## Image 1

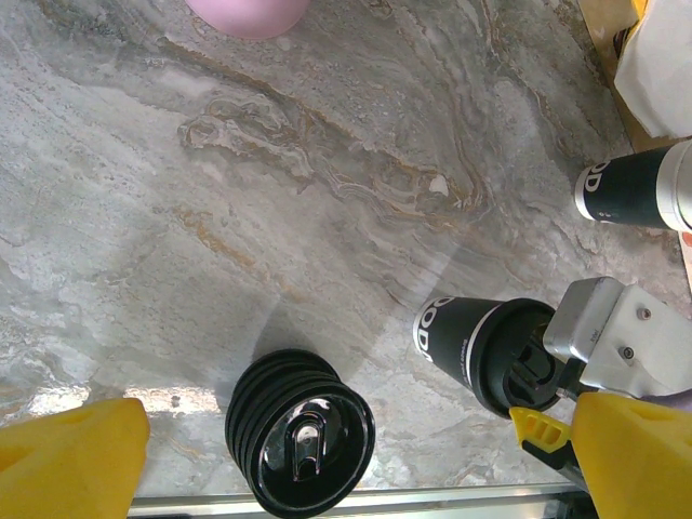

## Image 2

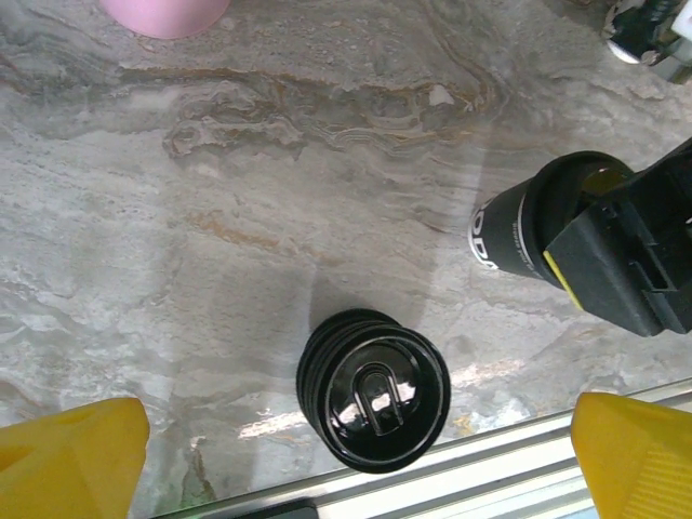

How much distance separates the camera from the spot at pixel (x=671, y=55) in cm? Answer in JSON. {"result_cm": 34.3}
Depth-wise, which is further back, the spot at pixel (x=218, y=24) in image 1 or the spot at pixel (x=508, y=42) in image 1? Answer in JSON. {"result": "spot at pixel (x=508, y=42) in image 1"}
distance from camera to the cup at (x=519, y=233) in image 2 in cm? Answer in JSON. {"result_cm": 26.7}
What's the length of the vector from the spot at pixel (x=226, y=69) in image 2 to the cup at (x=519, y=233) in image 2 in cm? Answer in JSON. {"result_cm": 24.8}
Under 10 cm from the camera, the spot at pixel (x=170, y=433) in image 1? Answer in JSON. {"result": false}
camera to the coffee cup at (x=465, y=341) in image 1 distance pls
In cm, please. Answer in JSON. {"result_cm": 30.9}
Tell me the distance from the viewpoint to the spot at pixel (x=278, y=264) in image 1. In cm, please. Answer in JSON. {"result_cm": 34.3}
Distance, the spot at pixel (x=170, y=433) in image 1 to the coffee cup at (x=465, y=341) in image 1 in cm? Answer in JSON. {"result_cm": 23.4}
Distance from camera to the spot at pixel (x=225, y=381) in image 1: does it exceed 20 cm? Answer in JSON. {"result": true}
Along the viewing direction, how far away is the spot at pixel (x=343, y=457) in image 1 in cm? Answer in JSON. {"result_cm": 29.9}
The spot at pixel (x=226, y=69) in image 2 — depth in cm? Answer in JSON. {"result_cm": 32.6}
